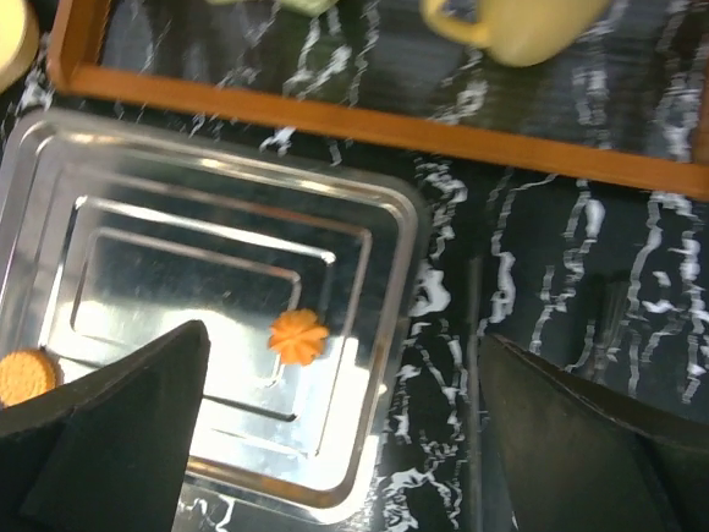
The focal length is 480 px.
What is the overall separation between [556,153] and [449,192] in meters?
0.078

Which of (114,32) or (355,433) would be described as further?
(114,32)

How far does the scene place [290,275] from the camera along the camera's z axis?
0.367 metres

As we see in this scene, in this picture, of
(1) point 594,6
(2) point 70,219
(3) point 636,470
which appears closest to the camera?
(3) point 636,470

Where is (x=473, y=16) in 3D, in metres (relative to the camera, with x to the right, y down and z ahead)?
(0.091, -0.190, 0.371)

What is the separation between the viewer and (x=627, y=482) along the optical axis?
69 mm

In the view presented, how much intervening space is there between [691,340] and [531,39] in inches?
9.29

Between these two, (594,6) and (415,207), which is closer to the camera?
(594,6)

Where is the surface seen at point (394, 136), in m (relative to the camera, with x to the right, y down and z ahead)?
(0.028, -0.093, 0.348)

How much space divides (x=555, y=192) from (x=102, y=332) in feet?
1.205

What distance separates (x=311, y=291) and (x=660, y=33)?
32.1 centimetres

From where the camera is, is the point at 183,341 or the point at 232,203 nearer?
the point at 183,341

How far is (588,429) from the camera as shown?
0.081 meters

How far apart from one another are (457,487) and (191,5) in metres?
0.432

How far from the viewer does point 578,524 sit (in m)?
0.084

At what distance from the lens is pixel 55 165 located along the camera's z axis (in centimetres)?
39.2

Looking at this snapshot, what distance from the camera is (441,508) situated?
344 millimetres

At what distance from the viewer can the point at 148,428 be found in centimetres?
10.5

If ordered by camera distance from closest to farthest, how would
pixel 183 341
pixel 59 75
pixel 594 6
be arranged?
pixel 183 341
pixel 594 6
pixel 59 75

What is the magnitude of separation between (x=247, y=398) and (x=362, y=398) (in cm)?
8.8

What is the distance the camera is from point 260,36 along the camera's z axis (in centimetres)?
38.5

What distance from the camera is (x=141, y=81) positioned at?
0.367 metres

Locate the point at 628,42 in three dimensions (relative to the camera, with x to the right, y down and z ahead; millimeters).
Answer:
(203, -165, 360)
